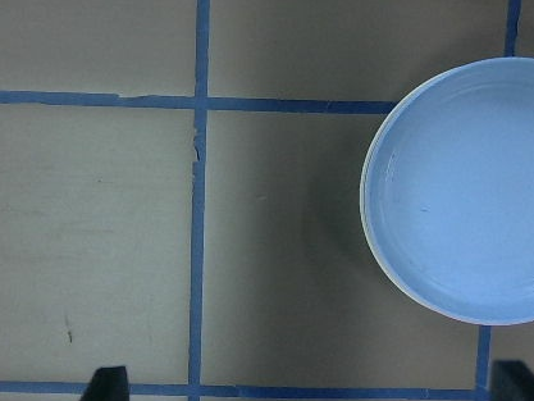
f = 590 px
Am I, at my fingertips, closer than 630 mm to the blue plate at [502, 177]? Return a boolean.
true

